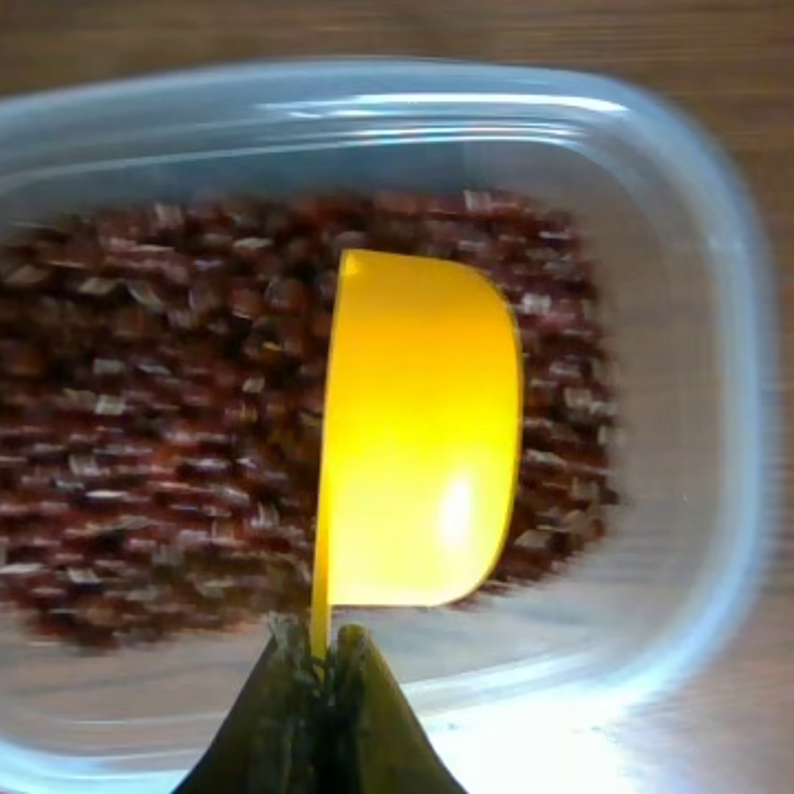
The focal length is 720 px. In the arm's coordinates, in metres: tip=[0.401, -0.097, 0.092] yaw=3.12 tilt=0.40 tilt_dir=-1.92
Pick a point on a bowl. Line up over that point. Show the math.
Bowl: at (40, 717)
Spot straight below the gripper: (296, 547)
Gap right in the image ≈ -0.065 m
Gap up in the image ≈ -0.056 m
Image right, in the arm's axes = (cos(yaw), sin(yaw)) = (cos(3.12), sin(3.12)) = (-1.000, 0.022)
Image up, in the arm's axes = (-sin(yaw), cos(yaw)) = (-0.022, -1.000)
Move = gap right · image right + gap up · image up = -0.065 · (-1.000, 0.022) + (-0.056) · (-0.022, -1.000) = (0.066, 0.055) m
Goal = tip + move = (0.401, -0.097) + (0.066, 0.055) = (0.467, -0.042) m
Distance to move = √(0.066² + 0.055²) = 0.086 m
Lined up before moving (within 0.02 m)? 0.086 ≥ 0.02, so no
